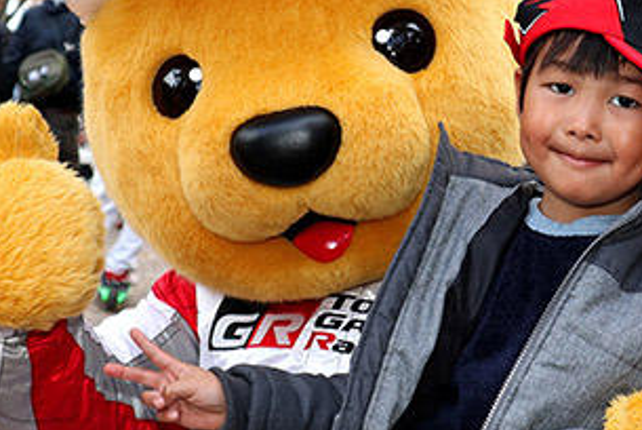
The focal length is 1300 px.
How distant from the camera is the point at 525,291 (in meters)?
1.87

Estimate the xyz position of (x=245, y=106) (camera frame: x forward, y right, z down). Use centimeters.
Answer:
(203, -12, -17)

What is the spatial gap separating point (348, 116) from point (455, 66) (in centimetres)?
24

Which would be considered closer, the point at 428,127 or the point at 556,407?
the point at 556,407

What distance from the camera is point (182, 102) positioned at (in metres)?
2.15

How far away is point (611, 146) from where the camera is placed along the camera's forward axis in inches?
70.1

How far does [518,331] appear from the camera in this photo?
184cm

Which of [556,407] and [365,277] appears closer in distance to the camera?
[556,407]

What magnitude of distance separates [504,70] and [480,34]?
0.07 metres

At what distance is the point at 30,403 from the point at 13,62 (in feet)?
23.4

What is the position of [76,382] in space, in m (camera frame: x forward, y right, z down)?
(2.02, -0.37, 0.25)

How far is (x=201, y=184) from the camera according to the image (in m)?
2.04

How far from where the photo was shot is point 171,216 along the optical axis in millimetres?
2151

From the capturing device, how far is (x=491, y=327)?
1864mm

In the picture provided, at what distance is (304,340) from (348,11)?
1.82ft

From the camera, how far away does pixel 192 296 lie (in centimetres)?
228

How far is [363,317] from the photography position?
2213 mm

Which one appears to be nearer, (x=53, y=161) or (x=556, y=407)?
(x=556, y=407)

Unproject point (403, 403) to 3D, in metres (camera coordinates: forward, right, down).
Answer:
(1.80, 0.11, 0.26)

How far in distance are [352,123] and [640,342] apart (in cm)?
58

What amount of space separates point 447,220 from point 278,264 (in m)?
0.37
